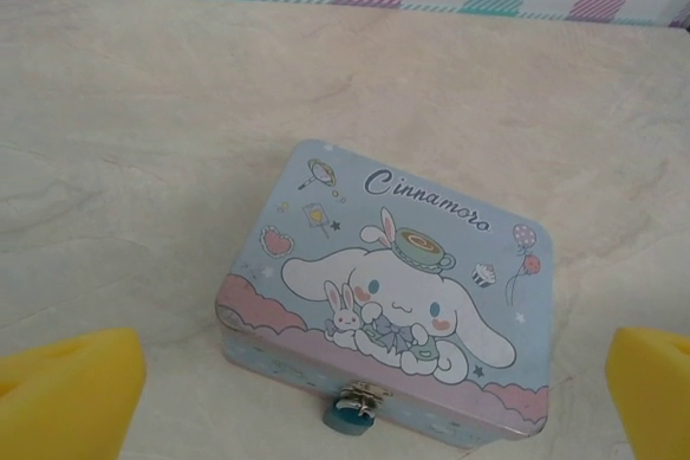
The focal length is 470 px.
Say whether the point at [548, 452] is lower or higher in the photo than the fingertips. lower
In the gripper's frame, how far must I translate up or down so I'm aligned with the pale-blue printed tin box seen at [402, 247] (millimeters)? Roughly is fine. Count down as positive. 79
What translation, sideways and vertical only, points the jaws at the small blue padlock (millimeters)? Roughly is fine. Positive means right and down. (-13, 152)
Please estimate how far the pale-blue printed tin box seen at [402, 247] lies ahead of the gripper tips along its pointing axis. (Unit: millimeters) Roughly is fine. 152
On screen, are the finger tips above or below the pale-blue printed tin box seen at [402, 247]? below
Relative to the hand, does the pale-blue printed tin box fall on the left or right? right
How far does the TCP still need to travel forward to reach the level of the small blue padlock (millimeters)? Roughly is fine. 100
